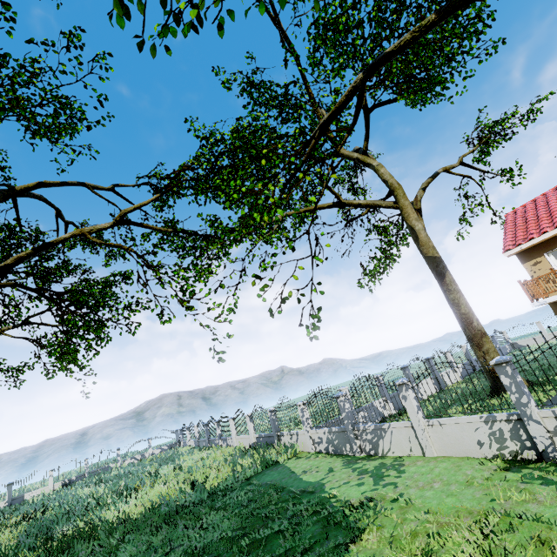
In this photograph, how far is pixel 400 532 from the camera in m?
5.41

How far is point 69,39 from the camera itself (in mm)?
10766

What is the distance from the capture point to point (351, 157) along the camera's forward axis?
20.7 metres

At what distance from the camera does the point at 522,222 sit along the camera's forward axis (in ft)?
53.8

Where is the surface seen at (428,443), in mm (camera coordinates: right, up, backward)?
(4818, -5293, -8938)

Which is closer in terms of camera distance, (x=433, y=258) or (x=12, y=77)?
(x=12, y=77)

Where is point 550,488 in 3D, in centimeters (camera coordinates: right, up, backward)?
(529, -409, -542)

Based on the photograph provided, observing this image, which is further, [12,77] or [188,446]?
[188,446]

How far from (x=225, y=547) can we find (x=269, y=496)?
2181mm

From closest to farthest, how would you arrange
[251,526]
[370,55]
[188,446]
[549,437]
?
[549,437] < [251,526] < [370,55] < [188,446]

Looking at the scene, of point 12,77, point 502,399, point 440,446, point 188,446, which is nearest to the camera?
point 440,446

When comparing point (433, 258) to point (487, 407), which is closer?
point (487, 407)

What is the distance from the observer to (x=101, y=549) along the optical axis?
8.81 m

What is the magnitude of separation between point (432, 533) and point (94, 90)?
18.7 m

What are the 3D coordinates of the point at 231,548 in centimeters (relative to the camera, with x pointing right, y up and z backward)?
(-113, -658, -678)

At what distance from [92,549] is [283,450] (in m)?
8.71

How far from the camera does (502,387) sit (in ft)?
46.6

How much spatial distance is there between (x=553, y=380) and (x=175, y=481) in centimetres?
1979

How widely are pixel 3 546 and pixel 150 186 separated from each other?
2143 centimetres

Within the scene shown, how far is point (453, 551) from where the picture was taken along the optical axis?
4.55m

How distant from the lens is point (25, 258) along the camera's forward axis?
11.1 m

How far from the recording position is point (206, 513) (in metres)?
9.27

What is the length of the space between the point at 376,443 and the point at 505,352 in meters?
26.9
